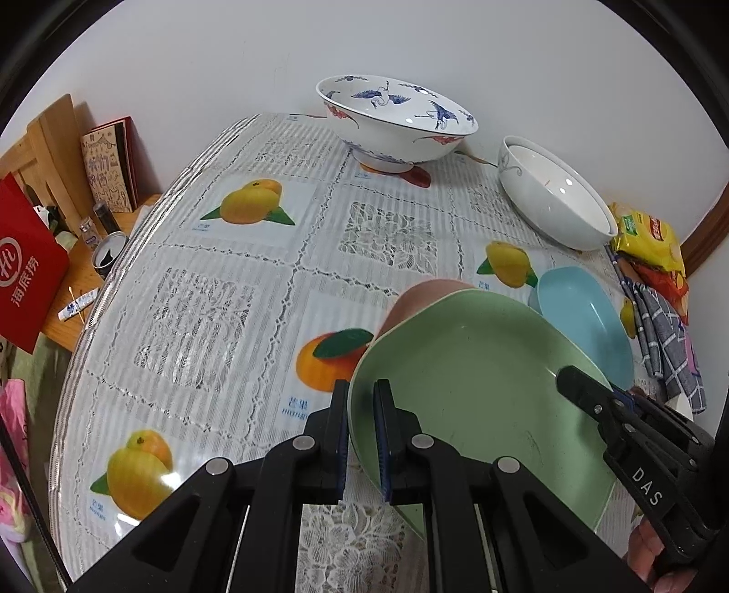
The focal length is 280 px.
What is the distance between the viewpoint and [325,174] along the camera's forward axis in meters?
0.261

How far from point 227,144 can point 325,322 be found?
27.5 centimetres

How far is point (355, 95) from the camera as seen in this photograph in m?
0.272

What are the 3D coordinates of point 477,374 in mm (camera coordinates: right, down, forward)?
(70, 34, 155)

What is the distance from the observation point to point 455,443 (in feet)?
0.448

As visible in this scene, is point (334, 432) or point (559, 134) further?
point (559, 134)

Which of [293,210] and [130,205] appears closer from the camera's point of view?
[293,210]

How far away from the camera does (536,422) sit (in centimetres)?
14.1

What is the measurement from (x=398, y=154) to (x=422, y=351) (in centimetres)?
19.3

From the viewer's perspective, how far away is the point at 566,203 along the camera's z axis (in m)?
0.317

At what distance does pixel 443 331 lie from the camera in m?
0.153

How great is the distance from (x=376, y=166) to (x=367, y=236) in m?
0.113

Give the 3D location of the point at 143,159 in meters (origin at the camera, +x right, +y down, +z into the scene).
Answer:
(-0.455, -0.332, 0.385)

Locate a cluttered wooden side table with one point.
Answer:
[65, 290]

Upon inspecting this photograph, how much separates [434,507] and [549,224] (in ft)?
1.028

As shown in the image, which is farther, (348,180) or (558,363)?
(348,180)

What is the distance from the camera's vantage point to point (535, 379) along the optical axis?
15.1cm

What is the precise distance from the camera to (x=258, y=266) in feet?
0.642
